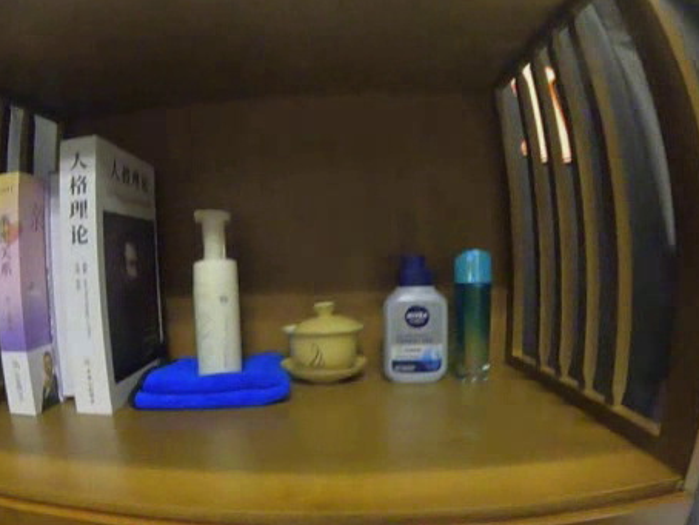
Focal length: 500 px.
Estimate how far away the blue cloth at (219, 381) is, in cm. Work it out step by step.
Physical size: about 12.7 cm
Opposite edges: (141, 386), (288, 377)
Apparent size = sqrt((288 - 141)^2 + (386 - 377)^2) = 147 px
Depth = focal length * physical size / apparent size = 500 * 12.7 / 147 = 43.2 cm
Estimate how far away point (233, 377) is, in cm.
42.5
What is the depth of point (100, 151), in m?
0.381
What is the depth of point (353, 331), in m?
0.482
